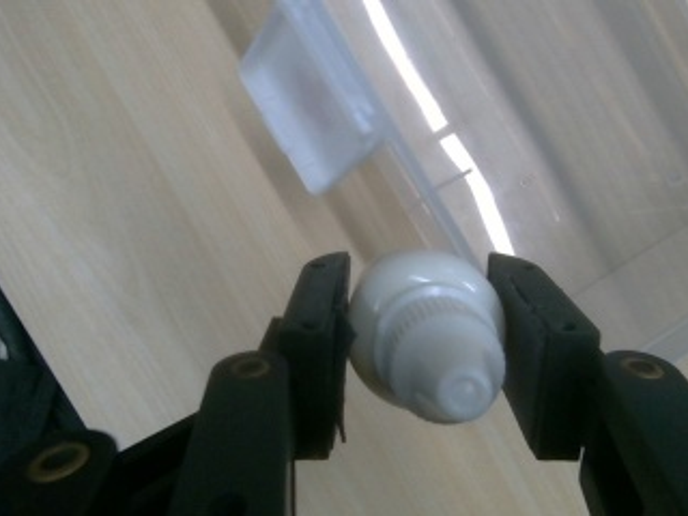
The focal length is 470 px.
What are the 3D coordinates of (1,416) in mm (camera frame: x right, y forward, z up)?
(-255, 363, -118)

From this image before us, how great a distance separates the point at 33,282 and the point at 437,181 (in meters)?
0.23

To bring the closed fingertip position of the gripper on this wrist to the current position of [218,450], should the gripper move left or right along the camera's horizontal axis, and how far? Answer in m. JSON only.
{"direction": "left", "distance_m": 0.030}

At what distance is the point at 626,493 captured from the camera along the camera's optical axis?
6.0 cm

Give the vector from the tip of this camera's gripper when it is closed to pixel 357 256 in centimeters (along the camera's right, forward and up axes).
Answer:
(-0.8, 15.5, 0.7)

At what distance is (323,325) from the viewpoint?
2.98 inches

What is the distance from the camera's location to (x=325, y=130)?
0.19 metres

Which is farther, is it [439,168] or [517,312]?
[439,168]

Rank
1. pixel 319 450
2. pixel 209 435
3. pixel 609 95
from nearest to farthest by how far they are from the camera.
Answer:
pixel 209 435 < pixel 319 450 < pixel 609 95

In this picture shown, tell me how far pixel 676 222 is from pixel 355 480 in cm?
24.2

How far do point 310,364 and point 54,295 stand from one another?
0.816 ft

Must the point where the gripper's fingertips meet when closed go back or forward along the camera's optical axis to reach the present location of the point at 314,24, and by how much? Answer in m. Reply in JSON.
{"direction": "forward", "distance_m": 0.056}

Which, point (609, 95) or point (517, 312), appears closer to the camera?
point (517, 312)

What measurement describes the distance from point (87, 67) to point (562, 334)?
0.29 metres

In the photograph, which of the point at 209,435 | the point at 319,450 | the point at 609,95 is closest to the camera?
the point at 209,435

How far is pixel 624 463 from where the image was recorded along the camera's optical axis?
0.183 feet

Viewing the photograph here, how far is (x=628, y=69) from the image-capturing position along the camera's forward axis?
0.858 ft

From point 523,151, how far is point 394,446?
18.7cm

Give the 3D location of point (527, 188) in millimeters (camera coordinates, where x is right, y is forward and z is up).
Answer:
(107, 264, 41)

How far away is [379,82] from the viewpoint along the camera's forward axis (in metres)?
0.26

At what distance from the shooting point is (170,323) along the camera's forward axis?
0.27 m

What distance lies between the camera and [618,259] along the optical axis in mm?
265

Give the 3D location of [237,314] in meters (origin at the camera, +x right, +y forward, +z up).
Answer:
(-0.060, 0.268, -0.032)

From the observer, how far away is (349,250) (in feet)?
0.88

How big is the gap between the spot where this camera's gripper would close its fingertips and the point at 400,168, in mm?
165
